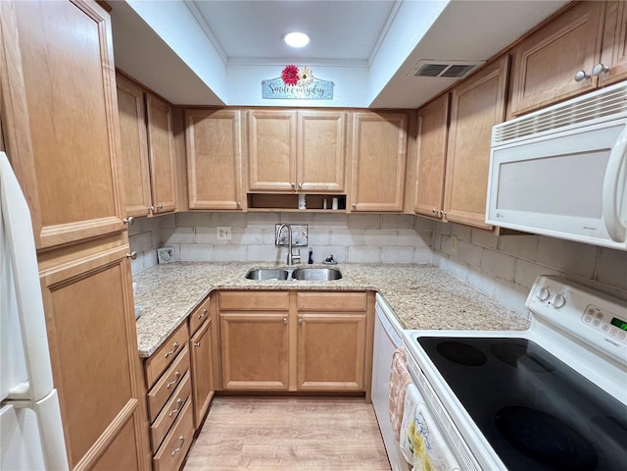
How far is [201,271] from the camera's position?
2.26 metres

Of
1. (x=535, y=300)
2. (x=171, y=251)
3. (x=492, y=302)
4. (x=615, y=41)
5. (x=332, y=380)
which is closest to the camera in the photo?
(x=615, y=41)

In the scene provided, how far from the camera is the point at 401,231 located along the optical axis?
8.39 ft

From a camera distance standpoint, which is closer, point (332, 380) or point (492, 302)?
point (492, 302)

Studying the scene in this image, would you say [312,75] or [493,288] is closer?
[493,288]

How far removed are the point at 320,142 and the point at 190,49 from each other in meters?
1.03

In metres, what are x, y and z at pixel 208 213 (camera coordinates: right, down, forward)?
(-0.93, -0.19, 2.50)

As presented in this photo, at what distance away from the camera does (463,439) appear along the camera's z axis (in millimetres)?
796

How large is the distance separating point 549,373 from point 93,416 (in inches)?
60.8

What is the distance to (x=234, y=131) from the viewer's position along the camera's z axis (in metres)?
2.17

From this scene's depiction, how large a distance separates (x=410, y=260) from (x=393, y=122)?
120 centimetres

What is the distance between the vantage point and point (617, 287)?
103cm

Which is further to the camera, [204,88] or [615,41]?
[204,88]

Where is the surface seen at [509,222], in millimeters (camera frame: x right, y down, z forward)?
(726, -49, 1050)

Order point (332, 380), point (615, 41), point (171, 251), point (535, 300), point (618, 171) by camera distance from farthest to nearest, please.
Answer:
point (171, 251) → point (332, 380) → point (535, 300) → point (615, 41) → point (618, 171)

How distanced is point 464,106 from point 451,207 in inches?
21.9

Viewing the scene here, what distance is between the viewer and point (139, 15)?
1.03m

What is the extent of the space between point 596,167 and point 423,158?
1411 millimetres

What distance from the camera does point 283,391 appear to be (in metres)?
2.11

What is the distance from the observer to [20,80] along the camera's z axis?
626mm

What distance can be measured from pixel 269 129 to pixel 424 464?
2125 millimetres

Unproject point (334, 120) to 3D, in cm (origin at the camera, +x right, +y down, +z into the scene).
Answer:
(16, -89, 218)

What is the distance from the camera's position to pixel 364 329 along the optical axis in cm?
204
